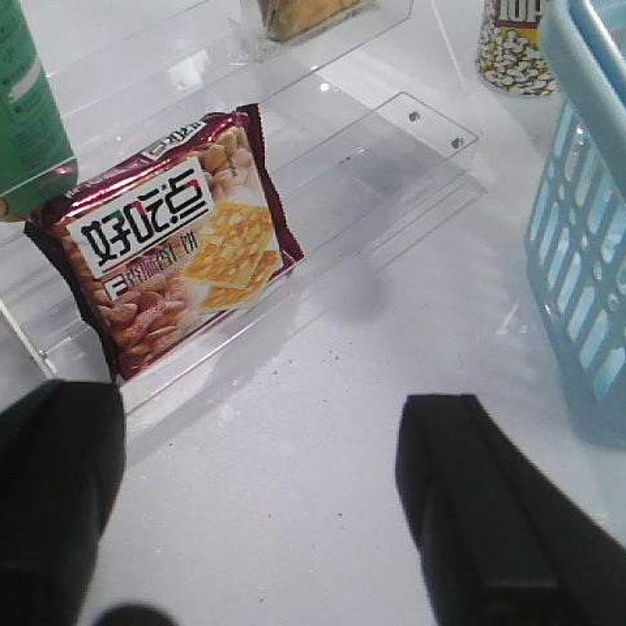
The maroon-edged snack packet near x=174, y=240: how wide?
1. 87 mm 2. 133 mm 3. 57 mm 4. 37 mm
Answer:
2.
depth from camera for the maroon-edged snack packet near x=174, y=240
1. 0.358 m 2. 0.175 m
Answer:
1.
